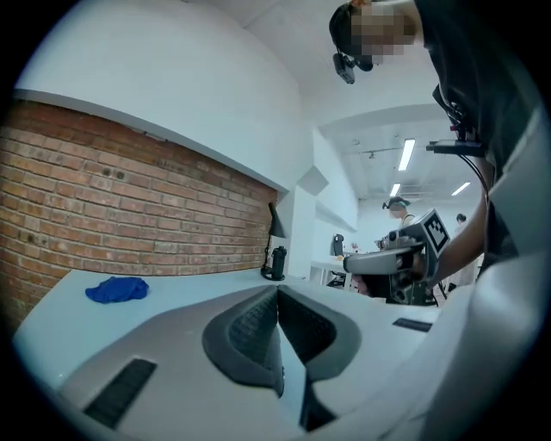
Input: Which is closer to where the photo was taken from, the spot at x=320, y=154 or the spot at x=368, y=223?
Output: spot at x=320, y=154
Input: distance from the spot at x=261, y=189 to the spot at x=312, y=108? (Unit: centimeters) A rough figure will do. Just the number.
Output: 117
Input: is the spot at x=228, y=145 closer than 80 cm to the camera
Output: Yes
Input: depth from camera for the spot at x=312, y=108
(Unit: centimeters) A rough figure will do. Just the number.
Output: 119
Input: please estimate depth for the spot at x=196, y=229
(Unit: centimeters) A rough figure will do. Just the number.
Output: 65
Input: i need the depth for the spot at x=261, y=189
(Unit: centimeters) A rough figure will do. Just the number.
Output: 102
